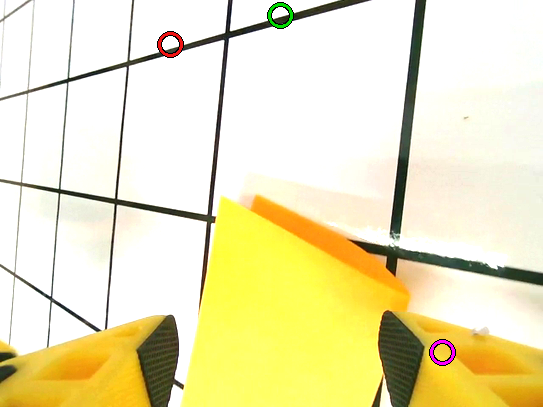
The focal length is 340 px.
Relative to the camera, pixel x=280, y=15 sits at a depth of 159 mm.
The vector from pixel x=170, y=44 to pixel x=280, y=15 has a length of 85 mm.
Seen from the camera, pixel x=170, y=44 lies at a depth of 210 mm.
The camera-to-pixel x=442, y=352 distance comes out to 66 mm.
